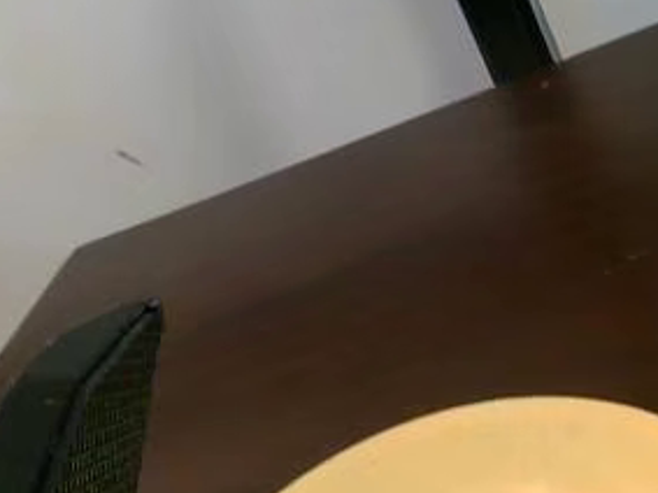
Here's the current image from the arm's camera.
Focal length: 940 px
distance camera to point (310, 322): 43.4 cm.
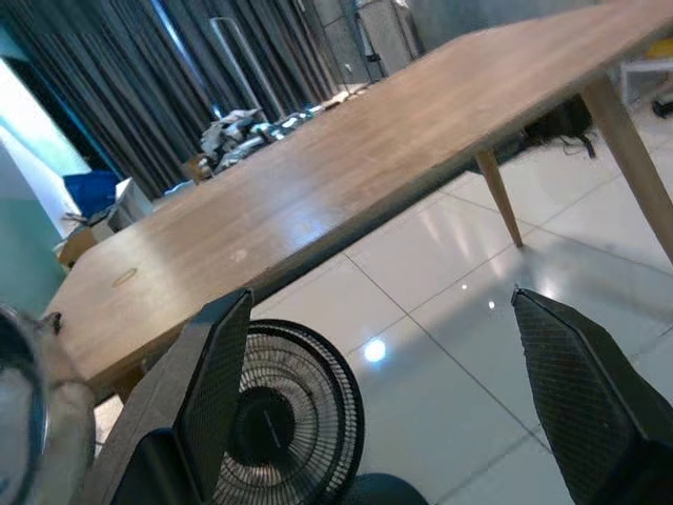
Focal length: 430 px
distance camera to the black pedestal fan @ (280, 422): 58.2 cm.
